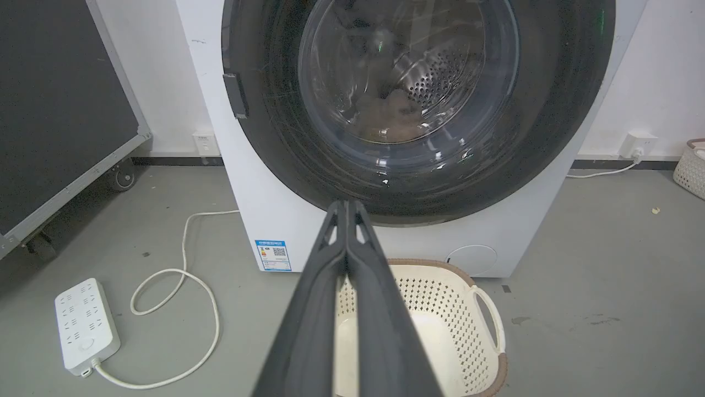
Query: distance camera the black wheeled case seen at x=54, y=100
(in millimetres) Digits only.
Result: 703
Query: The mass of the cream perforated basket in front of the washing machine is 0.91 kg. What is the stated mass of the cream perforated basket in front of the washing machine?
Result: The stated mass of the basket is 0.91 kg.
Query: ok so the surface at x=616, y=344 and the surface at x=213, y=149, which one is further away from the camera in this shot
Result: surface at x=213, y=149
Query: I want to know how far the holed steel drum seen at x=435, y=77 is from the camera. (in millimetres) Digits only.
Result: 414
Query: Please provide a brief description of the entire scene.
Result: A white front-loading washing machine with a large dark round door stands against a white wall on a grey floor. A cream perforated basket sits in front of it, partly hidden by the dark gripper, and a white power strip with a cable lies to the left. A large dark panel on wheels is visible at the left edge, and part of another basket is visible at the right edge.
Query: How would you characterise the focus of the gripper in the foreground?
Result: Slightly blurred
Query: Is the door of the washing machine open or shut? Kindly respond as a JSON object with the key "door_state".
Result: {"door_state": "shut"}
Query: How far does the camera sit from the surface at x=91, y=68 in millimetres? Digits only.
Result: 807
